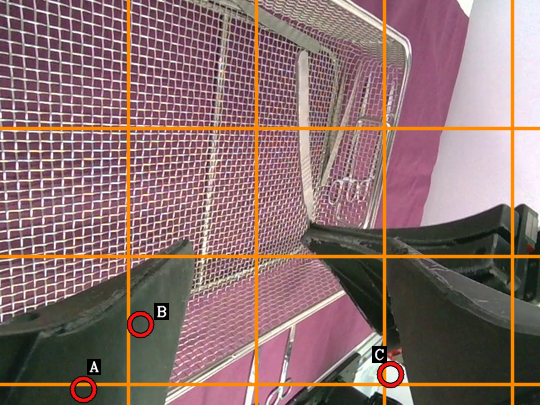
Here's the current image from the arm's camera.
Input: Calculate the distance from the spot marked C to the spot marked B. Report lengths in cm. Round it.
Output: About 92 cm.
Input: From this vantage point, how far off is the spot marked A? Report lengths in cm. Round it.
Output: About 7 cm.
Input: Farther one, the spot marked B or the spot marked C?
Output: The spot marked C.
